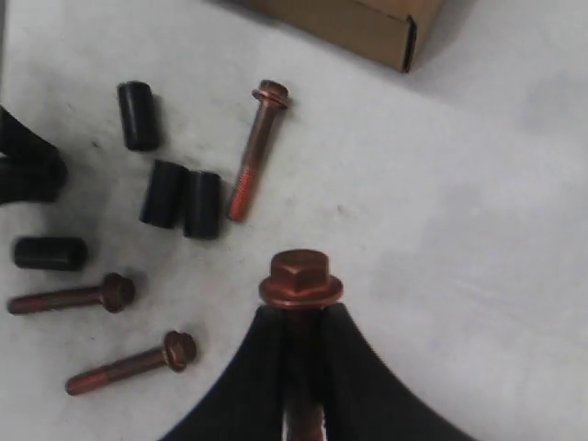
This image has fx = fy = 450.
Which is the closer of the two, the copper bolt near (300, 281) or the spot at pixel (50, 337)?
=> The copper bolt near (300, 281)
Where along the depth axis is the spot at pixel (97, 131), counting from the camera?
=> 10.3 inches
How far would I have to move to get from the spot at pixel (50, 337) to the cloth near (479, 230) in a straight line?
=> 9.4 inches
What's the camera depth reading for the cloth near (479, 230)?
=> 8.9 inches
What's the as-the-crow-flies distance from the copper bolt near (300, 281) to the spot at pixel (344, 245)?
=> 5.3 inches
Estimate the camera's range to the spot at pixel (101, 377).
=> 9.3 inches
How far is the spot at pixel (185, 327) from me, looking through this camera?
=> 9.5 inches
